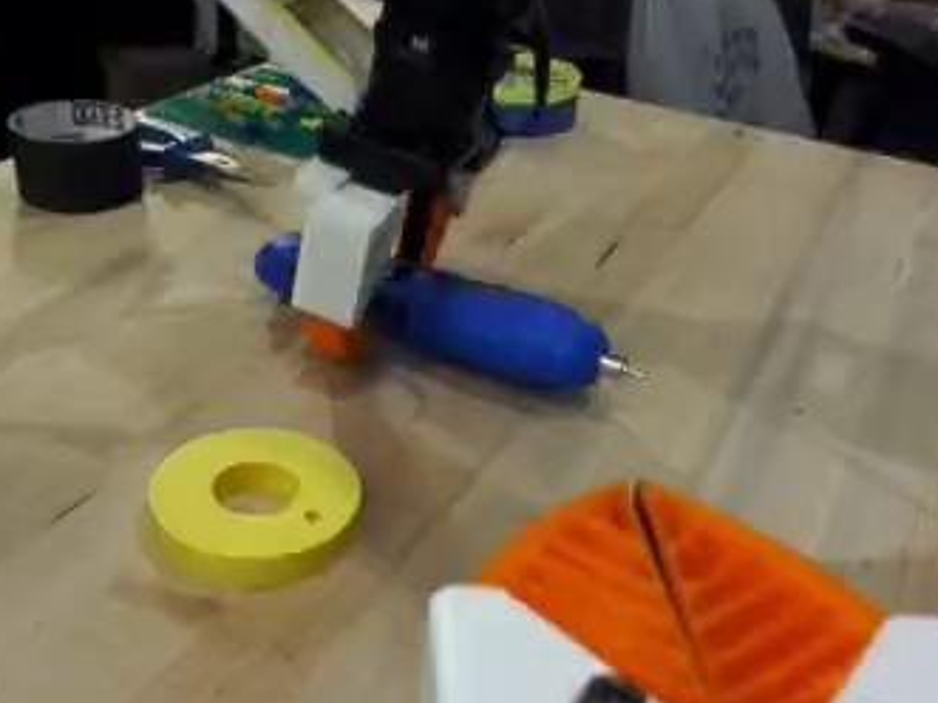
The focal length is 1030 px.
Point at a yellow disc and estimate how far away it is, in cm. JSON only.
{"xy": [256, 488], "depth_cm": 44.9}
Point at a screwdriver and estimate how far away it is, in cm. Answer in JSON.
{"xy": [500, 333], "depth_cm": 52.0}
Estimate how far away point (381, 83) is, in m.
0.46
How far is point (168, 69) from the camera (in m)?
1.95
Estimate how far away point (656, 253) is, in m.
0.69
